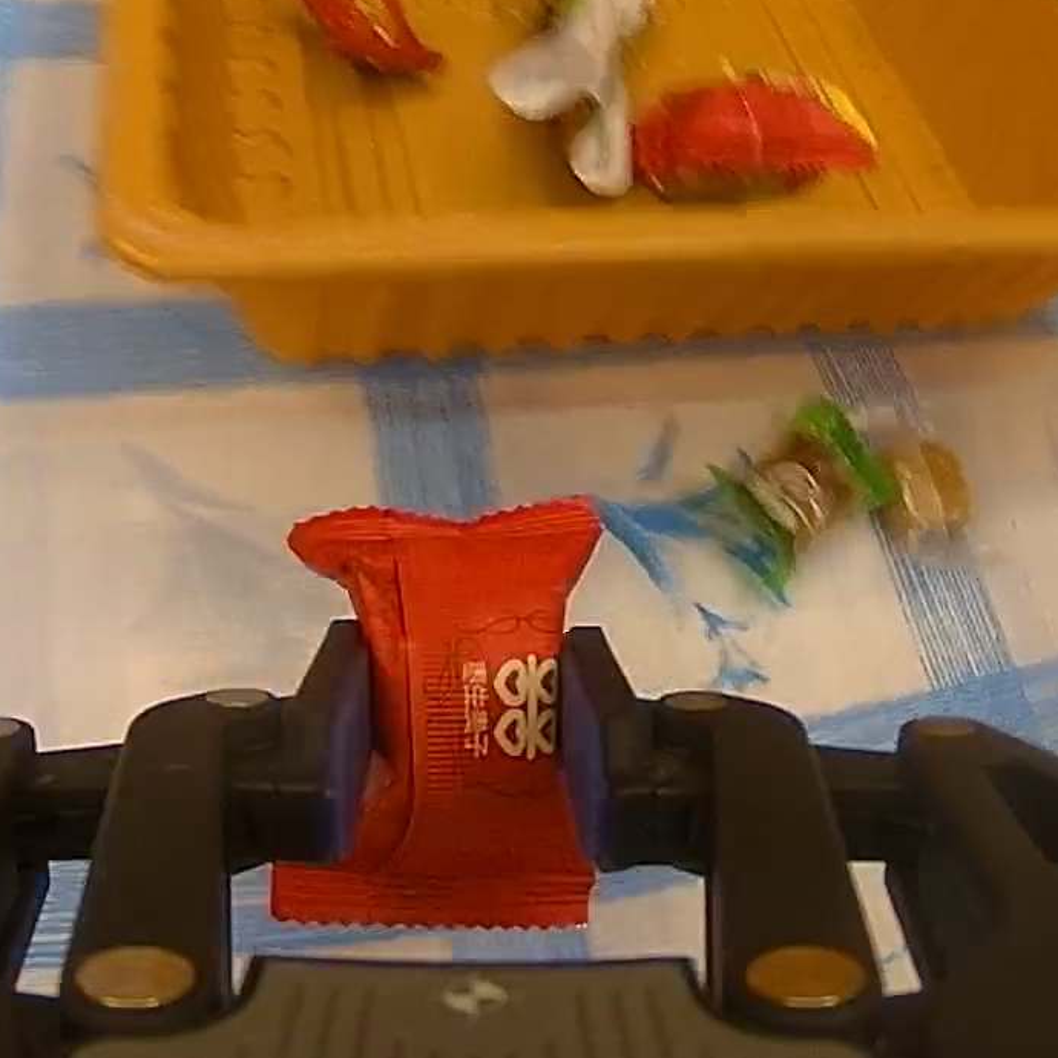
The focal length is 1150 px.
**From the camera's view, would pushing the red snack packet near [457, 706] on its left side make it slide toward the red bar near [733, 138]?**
yes

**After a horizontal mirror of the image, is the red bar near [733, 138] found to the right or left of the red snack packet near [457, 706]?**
left

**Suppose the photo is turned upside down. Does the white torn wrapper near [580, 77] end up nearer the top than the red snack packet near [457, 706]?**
no

